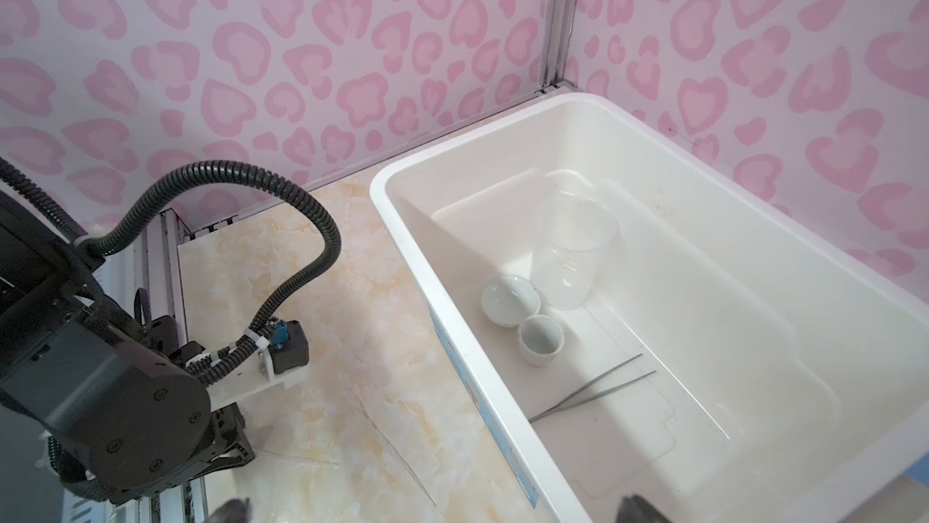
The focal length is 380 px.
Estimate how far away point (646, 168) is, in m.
0.33
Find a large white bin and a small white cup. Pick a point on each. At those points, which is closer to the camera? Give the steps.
Large white bin: at (812, 382), depth ~ 26.0 cm
Small white cup: at (542, 337), depth ~ 39.0 cm
Comparison: 26.0 < 39.0
Answer: large white bin
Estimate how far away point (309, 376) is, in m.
0.42
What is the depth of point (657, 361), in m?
0.38
